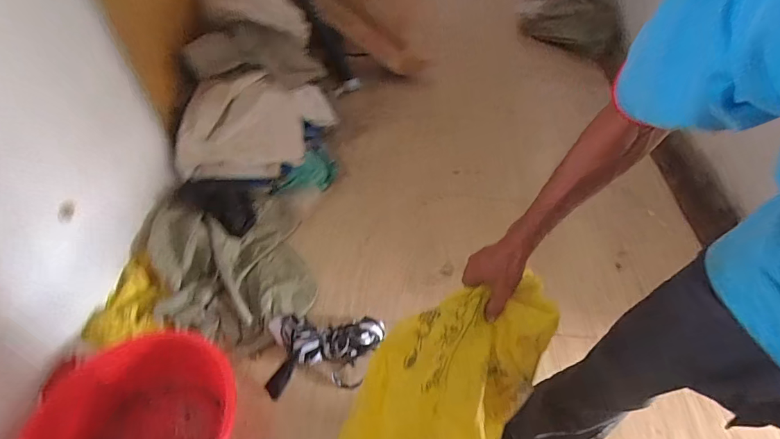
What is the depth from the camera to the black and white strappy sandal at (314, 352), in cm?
115.2
